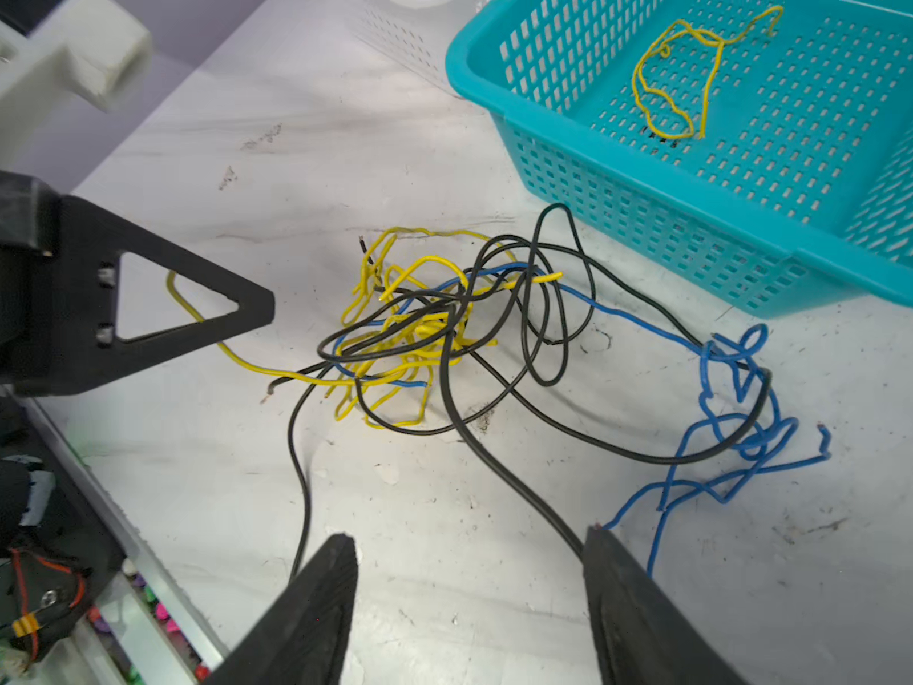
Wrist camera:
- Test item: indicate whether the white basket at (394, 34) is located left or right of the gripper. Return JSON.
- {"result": "left"}
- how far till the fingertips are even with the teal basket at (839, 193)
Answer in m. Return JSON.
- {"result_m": 0.202}
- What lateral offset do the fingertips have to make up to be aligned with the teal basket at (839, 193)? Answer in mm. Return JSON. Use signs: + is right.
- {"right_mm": 251}
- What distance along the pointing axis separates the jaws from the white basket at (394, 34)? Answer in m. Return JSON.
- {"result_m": 0.346}
